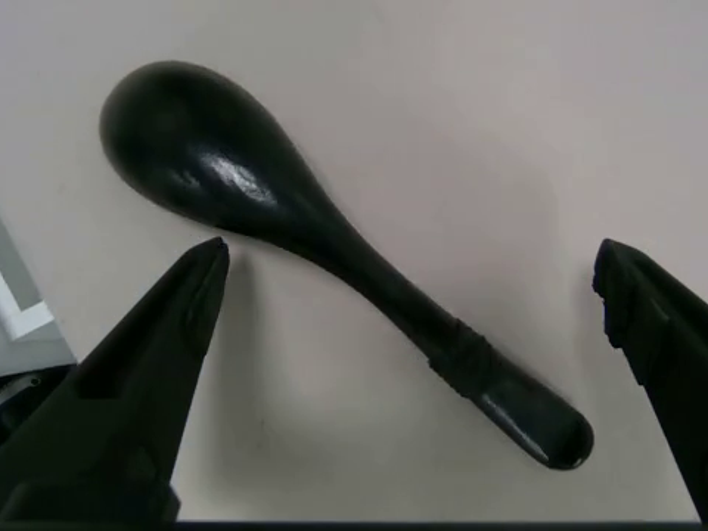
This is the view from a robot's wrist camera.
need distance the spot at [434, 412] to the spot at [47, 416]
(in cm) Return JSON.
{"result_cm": 9.9}

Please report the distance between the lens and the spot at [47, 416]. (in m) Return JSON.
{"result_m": 0.071}

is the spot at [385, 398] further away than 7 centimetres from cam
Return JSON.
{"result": true}

